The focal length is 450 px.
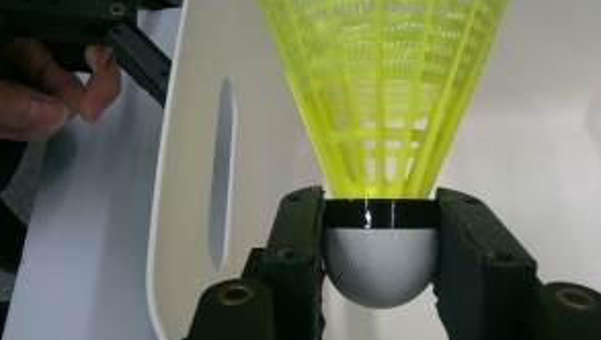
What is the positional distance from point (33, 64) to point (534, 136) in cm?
28.6

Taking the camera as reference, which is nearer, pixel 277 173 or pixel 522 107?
pixel 277 173

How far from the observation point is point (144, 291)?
269 mm

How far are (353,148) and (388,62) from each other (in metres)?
0.019

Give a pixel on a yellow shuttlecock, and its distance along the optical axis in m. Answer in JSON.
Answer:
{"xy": [382, 58], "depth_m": 0.087}

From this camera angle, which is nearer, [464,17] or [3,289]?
[464,17]

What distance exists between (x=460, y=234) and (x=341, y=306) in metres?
0.174

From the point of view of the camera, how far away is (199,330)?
62mm

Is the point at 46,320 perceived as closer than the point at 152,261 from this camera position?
No

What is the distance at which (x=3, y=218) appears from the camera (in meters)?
0.386

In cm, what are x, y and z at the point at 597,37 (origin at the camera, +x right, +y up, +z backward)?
(16.7, 7.4, -24.0)

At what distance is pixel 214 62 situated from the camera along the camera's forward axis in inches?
7.05

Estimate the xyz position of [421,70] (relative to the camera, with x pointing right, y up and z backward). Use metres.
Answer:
(0.024, 0.020, -0.088)

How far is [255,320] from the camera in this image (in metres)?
0.063

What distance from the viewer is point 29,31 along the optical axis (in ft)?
0.646

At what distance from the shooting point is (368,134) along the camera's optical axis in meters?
0.091

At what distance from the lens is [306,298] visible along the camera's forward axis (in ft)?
0.244

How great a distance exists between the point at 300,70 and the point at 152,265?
0.209 ft
